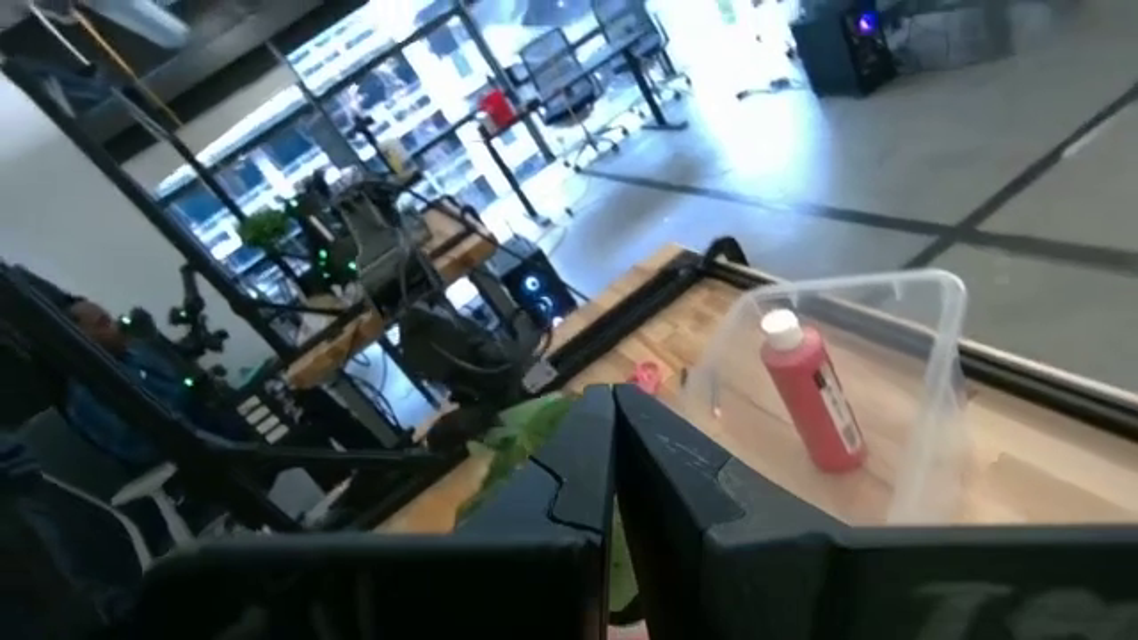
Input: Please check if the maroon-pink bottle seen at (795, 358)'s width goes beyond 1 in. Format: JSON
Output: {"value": true}
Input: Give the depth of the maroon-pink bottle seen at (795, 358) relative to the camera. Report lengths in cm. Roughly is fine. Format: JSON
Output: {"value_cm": 46}
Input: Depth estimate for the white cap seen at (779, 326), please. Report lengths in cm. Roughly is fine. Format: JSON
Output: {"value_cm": 45}
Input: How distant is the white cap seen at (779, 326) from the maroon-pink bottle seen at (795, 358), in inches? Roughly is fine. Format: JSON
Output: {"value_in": 1}
